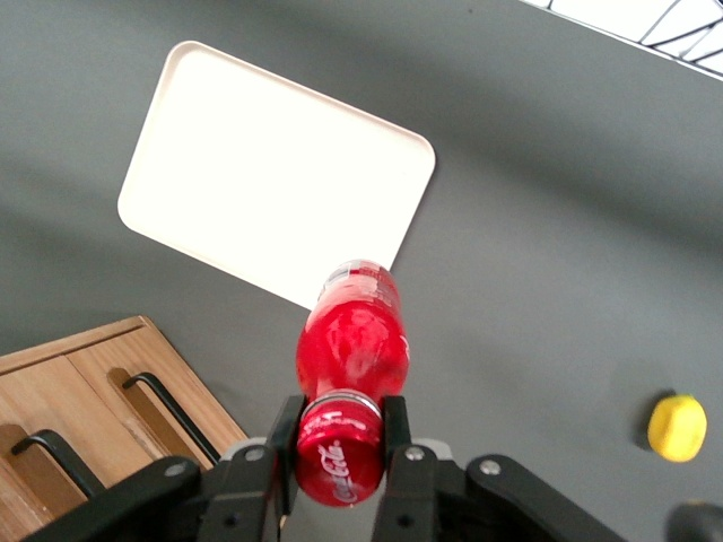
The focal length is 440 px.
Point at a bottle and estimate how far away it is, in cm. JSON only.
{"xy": [353, 350], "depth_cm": 15.9}
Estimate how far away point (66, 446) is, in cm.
35.3
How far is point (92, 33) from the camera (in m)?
0.567
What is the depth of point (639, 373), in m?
0.566
